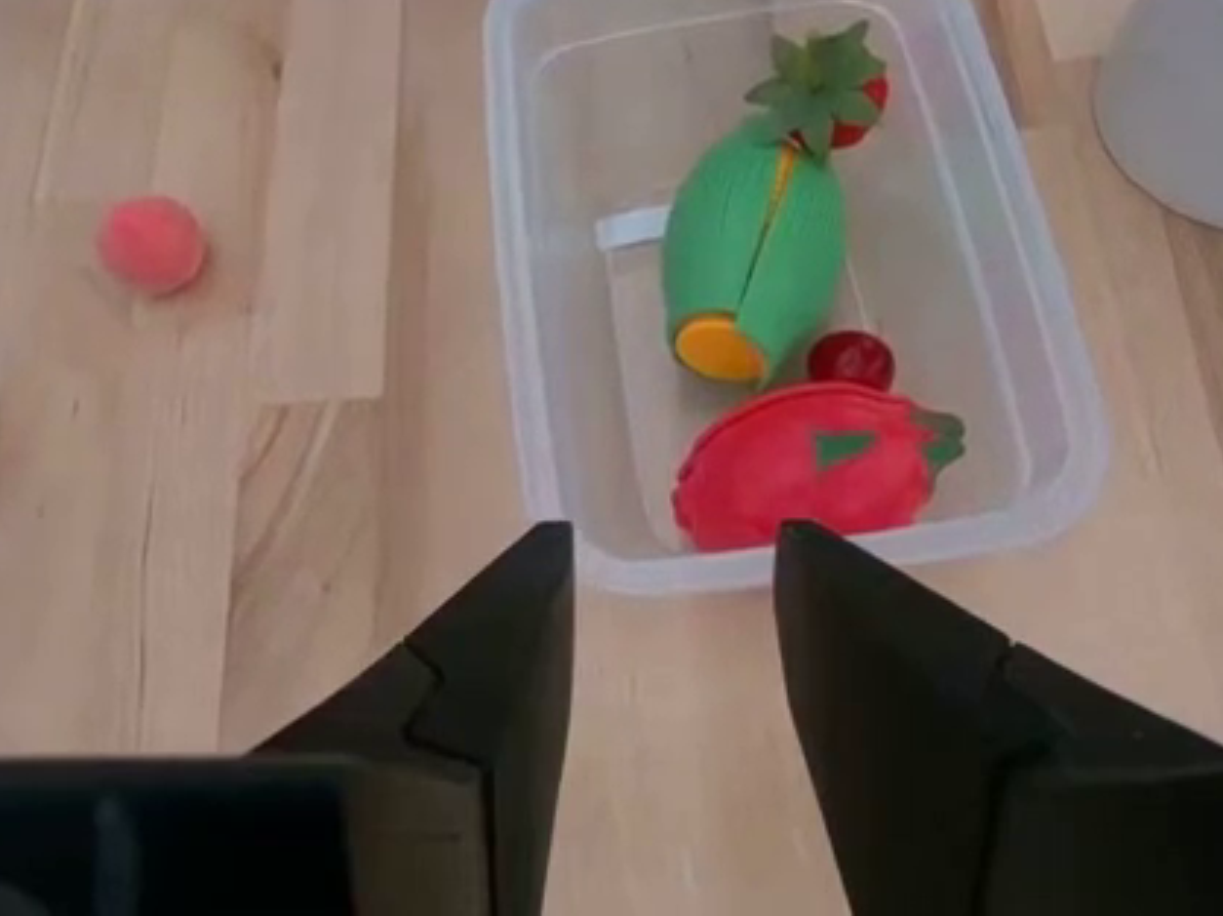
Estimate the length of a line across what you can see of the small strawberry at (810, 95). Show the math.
True span ≈ 3.6 cm
Edges: (760, 105), (887, 82)
Span in the image = √((887 − 760)² + (105 − 82)²) = 129 px
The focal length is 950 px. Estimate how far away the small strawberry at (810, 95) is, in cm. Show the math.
Distance from the camera = focal length × true span / span in the image = 950 × 3.6 / 129 = 26.5 cm
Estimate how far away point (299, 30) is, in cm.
36.2
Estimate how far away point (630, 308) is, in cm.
30.7
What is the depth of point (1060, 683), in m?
0.068
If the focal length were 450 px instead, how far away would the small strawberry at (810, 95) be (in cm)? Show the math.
Distance from the camera = focal length × true span / span in the image = 450 × 3.6 / 129 = 12.6 cm
